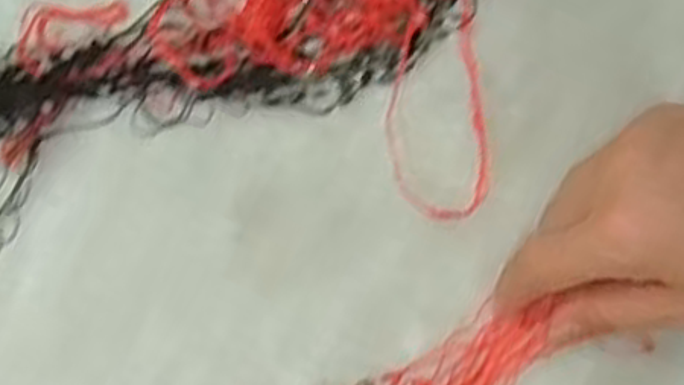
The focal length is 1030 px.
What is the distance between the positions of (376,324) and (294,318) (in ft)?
0.112

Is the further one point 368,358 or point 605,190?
point 368,358

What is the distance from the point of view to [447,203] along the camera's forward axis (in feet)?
1.439

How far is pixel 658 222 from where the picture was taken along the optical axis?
36.0 centimetres

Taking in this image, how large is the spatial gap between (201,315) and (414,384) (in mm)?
92

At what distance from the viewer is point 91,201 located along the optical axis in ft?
1.448

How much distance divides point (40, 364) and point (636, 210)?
0.244m

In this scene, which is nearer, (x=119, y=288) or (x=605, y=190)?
(x=605, y=190)

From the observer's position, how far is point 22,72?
44.3 centimetres

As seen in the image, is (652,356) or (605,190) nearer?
(605,190)

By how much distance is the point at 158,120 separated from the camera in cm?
44.2

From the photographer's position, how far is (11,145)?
1.431 ft

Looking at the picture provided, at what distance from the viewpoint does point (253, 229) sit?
1.436 ft

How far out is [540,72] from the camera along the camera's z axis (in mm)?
452

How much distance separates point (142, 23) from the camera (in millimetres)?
450

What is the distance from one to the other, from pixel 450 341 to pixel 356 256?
5.2 centimetres

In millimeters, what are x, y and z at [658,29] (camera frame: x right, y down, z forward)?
(138, -71, 452)

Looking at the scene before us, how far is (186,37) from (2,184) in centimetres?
10.1

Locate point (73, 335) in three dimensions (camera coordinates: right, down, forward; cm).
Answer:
(-11.2, 5.9, 43.1)

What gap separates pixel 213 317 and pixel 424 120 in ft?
0.404

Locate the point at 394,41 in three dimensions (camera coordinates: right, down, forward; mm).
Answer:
(23, -65, 445)
